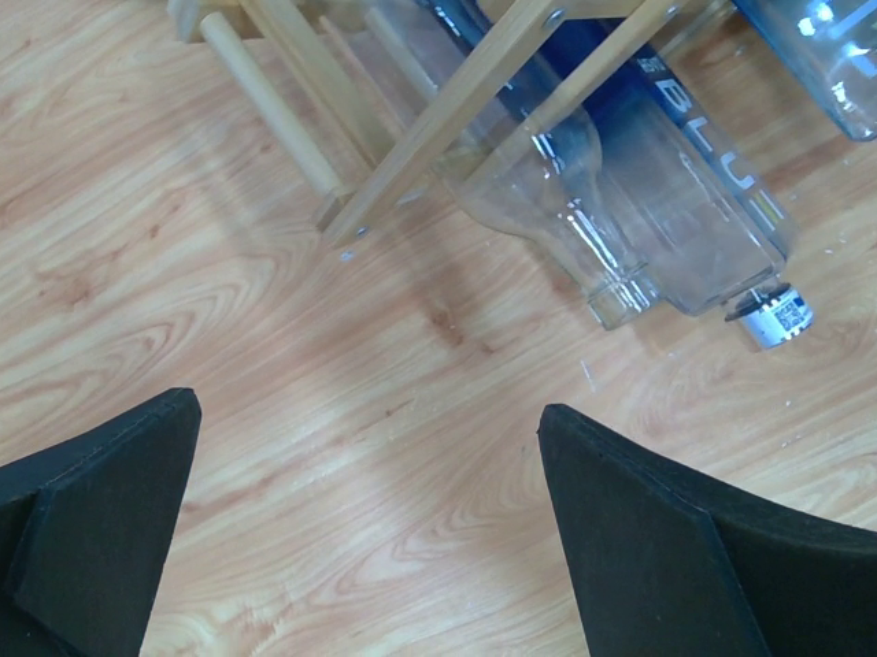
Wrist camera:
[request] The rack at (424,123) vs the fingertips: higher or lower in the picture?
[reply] Higher.
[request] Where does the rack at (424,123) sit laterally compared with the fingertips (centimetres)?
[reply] Right by 1.7 cm.
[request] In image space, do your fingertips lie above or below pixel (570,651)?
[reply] Above.
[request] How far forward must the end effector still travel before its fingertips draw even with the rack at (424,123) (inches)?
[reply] 3.8 in.
